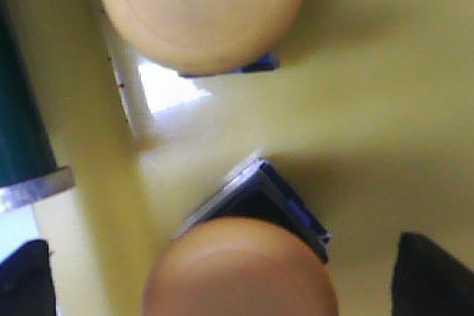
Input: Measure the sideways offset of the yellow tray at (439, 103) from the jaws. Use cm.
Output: Right 6.3 centimeters.
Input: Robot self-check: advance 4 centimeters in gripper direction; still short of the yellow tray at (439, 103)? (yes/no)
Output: Yes.
